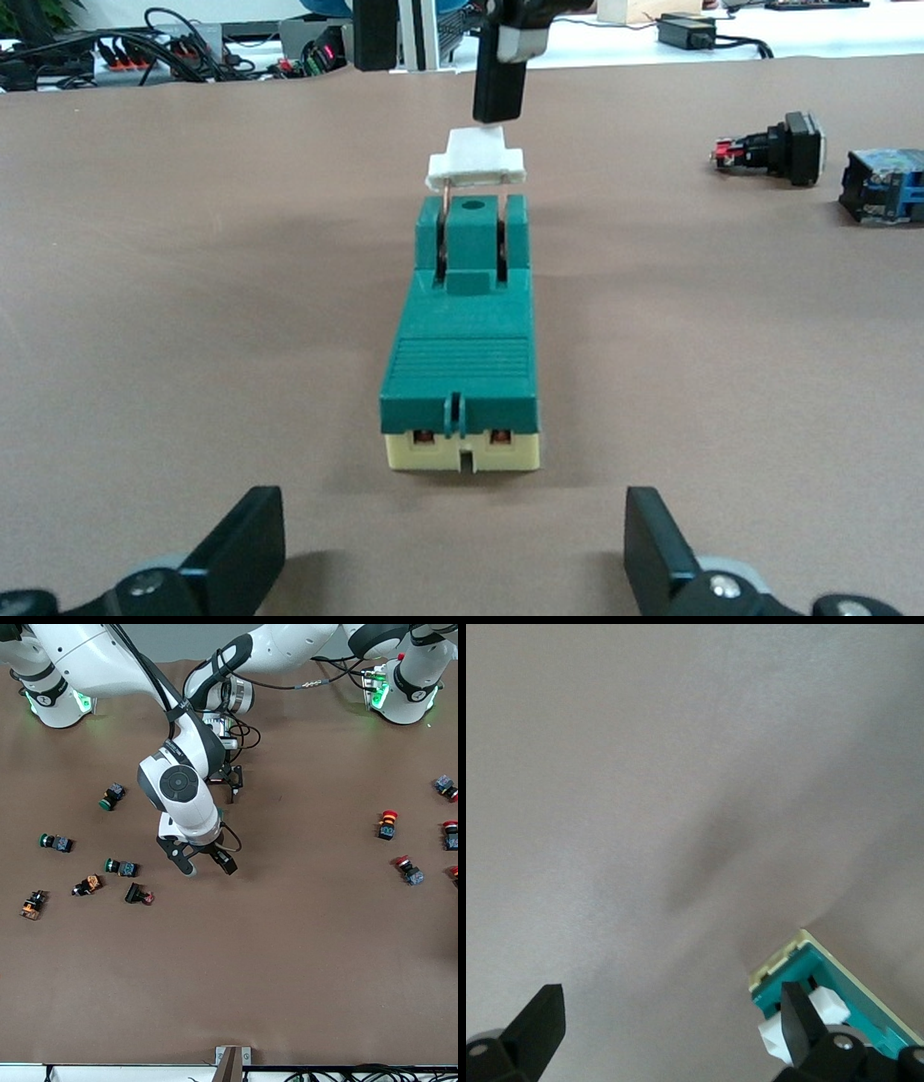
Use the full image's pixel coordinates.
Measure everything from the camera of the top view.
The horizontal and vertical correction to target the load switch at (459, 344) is 1 mm right and 48 mm up.
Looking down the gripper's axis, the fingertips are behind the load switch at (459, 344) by 17 mm.
